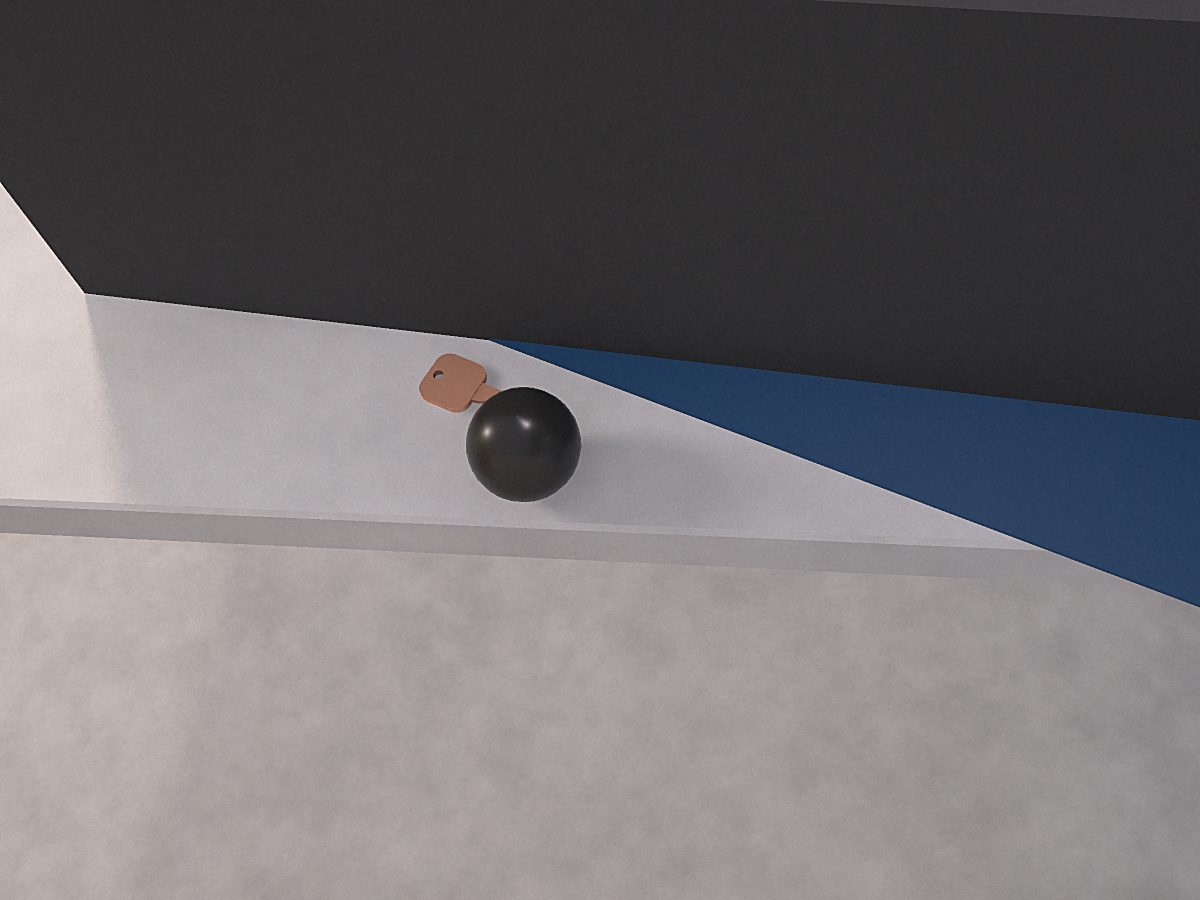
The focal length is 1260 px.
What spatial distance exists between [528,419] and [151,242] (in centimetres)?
17.1

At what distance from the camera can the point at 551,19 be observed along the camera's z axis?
338mm

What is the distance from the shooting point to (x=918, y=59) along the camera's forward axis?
1.059 ft

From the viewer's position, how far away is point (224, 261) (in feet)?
1.559

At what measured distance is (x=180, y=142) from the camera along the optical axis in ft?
1.371

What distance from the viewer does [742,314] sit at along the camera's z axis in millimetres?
434

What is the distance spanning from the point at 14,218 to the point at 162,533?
0.561ft

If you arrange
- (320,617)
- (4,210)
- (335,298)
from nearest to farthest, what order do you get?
(335,298), (4,210), (320,617)

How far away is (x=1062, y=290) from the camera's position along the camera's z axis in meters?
0.388

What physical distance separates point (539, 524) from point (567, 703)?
2.255ft

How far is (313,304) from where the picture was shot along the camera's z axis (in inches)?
19.22

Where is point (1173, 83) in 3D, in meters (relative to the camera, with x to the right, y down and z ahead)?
(0.142, -0.091, 0.312)

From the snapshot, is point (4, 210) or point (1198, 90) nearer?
point (1198, 90)

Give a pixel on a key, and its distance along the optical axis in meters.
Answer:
(456, 384), 0.471 meters

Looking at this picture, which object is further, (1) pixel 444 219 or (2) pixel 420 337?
(2) pixel 420 337

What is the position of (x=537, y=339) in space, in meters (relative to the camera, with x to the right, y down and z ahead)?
(-0.024, -0.042, 0.476)

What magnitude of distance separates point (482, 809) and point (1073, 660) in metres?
0.517

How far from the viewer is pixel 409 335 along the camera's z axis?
48.9 cm
